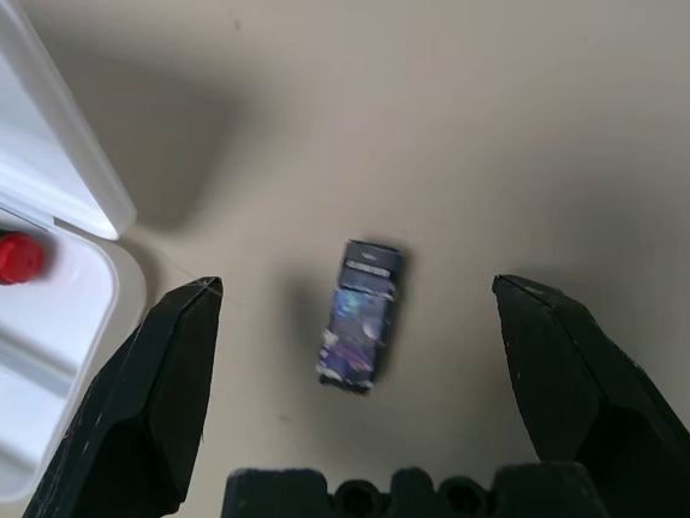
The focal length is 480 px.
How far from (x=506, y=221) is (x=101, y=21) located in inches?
6.40

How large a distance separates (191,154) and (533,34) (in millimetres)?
119

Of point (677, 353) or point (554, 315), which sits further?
point (677, 353)

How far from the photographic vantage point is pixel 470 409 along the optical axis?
0.142 meters

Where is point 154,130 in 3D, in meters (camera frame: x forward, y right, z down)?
(0.166, -0.068, -0.046)

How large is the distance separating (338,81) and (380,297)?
7.6 centimetres

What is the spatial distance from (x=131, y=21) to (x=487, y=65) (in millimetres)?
128

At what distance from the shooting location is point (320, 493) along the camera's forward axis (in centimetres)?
6.0

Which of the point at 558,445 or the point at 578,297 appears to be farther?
the point at 578,297

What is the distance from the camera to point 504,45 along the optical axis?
6.07 inches

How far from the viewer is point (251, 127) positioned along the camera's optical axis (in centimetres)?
16.2

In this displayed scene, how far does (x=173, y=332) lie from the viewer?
0.294 feet

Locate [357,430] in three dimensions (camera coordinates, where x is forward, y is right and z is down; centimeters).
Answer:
(14.5, 0.4, 5.3)

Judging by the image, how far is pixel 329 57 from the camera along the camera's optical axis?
6.34 inches

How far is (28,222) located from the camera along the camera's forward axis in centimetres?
15.8

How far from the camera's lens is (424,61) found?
0.514 feet

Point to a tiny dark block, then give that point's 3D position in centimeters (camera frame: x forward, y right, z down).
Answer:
(362, 316), at (13.5, 0.5, 1.6)

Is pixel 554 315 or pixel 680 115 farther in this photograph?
pixel 680 115
